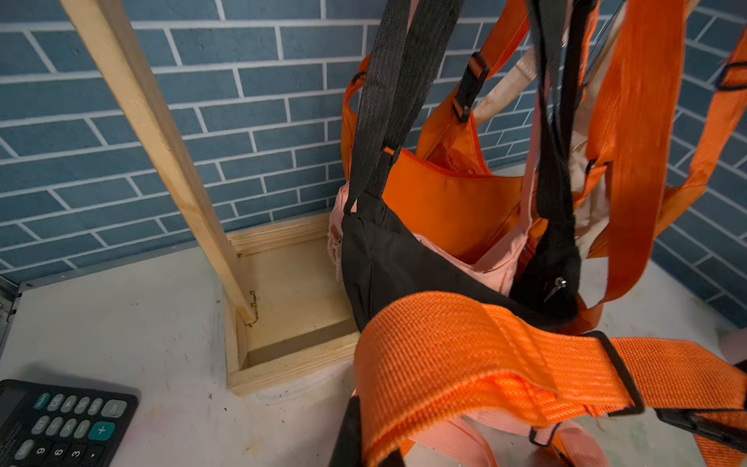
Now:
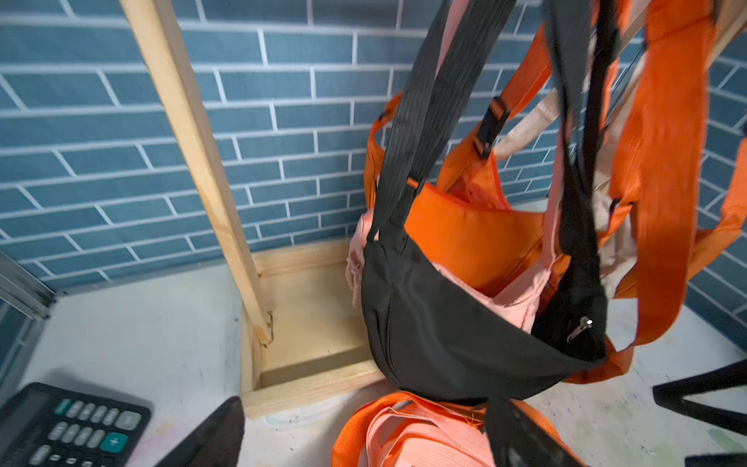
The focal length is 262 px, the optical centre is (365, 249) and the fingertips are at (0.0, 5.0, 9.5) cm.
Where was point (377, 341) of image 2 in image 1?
[361, 313]
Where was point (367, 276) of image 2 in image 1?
[346, 249]
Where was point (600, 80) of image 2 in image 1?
[579, 34]
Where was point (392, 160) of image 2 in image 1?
[365, 127]
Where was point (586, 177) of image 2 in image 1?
[563, 138]
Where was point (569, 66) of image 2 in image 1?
[548, 19]
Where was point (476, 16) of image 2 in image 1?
out of view
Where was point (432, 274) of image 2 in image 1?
[413, 244]
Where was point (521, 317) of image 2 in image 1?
[499, 282]
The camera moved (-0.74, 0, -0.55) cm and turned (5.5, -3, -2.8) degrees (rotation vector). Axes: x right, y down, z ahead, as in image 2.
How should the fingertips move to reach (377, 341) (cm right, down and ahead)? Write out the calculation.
In image 1: (361, 313)
Lens distortion: small
Corrected for the turn = (361, 313) rotated by (-5.5, 3, 2.8) degrees = (371, 340)
Shift in x = 371 − 377 = -6 px, too small to triangulate
Depth ≈ 30.2 cm
Right of the camera ≈ 1.4 cm
Down from the camera ≈ 9.8 cm
From the fingertips = (right, down, depth) − fingertips = (1.4, 9.8, 30.2) − (0.0, 5.0, 9.5) = (1.4, 4.8, 20.7) cm
Is that point where the fingertips would close? no
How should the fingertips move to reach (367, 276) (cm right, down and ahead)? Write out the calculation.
In image 1: (346, 249)
Lens distortion: small
Corrected for the turn = (346, 249) rotated by (-5.5, 3, 2.8) degrees = (359, 274)
Shift in x = 359 − 367 = -8 px, too small to triangulate
Depth ≈ 26.9 cm
Right of the camera ≈ 0.2 cm
Down from the camera ≈ 2.6 cm
From the fingertips = (right, down, depth) − fingertips = (0.2, 2.6, 26.9) − (0.0, 5.0, 9.5) = (0.2, -2.4, 17.4) cm
Is that point where the fingertips would close? no
